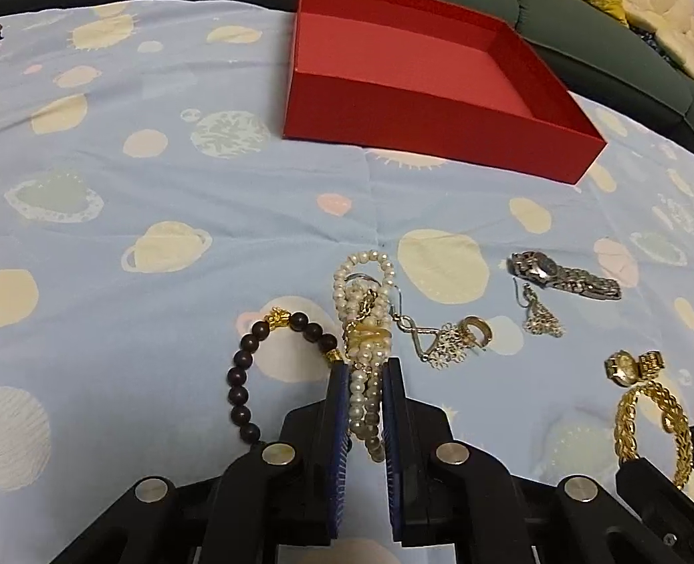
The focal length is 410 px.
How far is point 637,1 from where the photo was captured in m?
0.979

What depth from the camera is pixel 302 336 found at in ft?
0.597

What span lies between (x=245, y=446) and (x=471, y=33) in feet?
1.551

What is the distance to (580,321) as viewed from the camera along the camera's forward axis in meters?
0.221

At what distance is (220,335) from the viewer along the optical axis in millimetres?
174

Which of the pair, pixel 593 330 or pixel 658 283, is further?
pixel 658 283

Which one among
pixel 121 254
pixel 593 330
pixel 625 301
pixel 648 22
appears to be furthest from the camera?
pixel 648 22

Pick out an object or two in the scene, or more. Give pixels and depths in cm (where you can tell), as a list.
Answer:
- red box (434, 117): 24.4 cm
- pearl bracelet (363, 317)

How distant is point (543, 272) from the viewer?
0.231 m

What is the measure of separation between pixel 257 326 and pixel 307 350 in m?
0.025

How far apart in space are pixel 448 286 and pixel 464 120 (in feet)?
0.375

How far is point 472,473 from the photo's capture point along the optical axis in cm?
6.9

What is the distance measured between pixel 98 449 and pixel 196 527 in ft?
0.335

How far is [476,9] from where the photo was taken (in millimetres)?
772

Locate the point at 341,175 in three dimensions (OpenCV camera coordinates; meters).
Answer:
(-0.004, -0.064, 0.245)

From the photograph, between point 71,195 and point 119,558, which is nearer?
point 119,558

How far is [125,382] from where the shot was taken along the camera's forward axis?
0.152 m

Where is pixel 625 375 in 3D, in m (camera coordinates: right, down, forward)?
(0.164, 0.057, 0.202)
